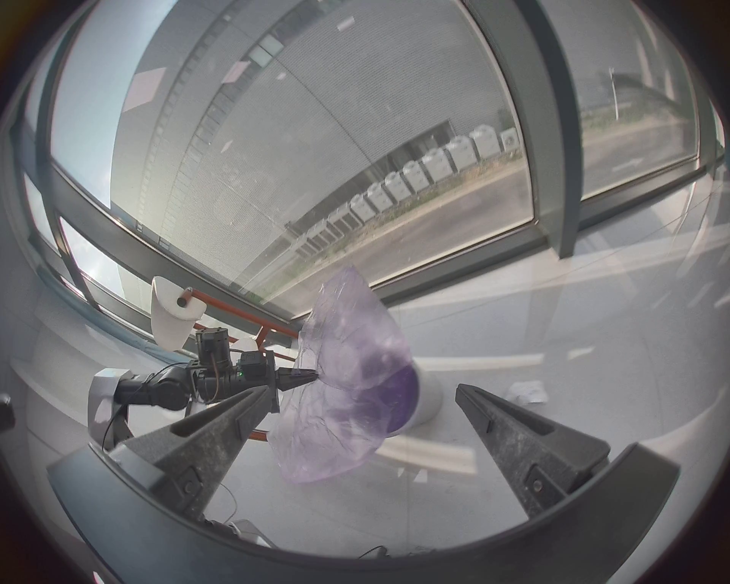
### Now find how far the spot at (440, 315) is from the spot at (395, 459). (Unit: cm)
About 52.3 cm

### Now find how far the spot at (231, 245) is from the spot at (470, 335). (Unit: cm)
About 94.9 cm

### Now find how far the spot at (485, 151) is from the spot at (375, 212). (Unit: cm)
About 36.8 cm

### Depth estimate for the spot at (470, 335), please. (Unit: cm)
About 58.8 cm

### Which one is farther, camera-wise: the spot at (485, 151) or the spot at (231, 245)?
The spot at (231, 245)

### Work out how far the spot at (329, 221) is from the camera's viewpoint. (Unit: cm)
About 63.3 cm

